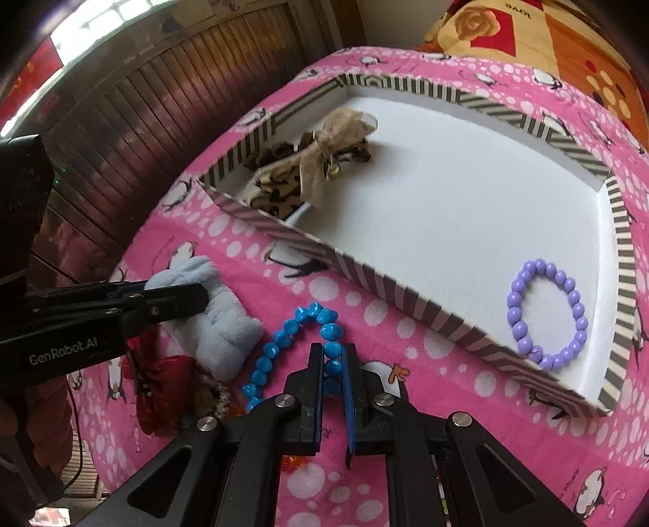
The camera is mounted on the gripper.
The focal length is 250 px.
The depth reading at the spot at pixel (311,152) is 154 mm.
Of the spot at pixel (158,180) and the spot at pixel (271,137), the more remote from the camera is the spot at pixel (158,180).
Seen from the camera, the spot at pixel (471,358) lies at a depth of 114 mm.
